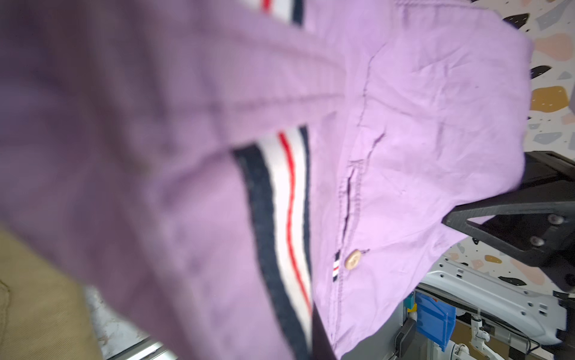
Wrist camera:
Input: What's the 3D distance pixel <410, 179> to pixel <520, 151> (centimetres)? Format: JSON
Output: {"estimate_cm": 9.9}
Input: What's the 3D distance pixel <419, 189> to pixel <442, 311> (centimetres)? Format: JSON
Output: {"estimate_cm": 94.0}
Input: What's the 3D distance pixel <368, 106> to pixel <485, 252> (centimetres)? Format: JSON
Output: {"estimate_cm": 74.2}
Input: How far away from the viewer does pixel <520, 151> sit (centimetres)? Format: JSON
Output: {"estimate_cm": 15.1}
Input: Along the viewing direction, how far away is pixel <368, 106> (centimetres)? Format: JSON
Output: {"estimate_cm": 11.6}
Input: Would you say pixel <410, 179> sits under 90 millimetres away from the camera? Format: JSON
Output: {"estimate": false}
